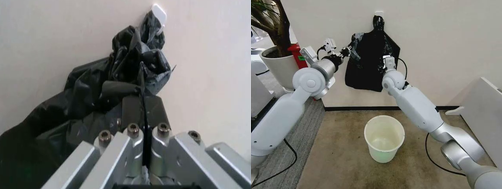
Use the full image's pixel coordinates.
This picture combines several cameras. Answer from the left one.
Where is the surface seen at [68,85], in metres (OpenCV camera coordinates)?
(-0.123, -0.016, 0.304)

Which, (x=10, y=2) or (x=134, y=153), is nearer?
(x=134, y=153)

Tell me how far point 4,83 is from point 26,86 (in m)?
0.04

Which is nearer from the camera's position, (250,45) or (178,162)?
(178,162)

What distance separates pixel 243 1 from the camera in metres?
0.45

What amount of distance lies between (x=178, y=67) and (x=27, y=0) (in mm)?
412

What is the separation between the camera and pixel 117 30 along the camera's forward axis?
328mm

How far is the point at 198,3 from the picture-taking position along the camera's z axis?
1.278 ft

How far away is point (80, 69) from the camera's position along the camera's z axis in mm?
297

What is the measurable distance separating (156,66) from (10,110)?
327 mm

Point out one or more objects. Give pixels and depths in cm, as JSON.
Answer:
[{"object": "small white hook", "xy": [158, 14], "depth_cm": 35.5}]

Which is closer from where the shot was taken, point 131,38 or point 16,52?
point 131,38

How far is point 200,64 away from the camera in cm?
49.0

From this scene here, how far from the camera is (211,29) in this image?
44.8cm

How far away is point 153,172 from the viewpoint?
10.0 centimetres

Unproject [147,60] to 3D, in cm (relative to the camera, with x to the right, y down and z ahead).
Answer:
(2.3, -2.7, 14.7)

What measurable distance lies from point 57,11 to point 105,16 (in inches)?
3.74

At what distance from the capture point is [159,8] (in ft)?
1.15
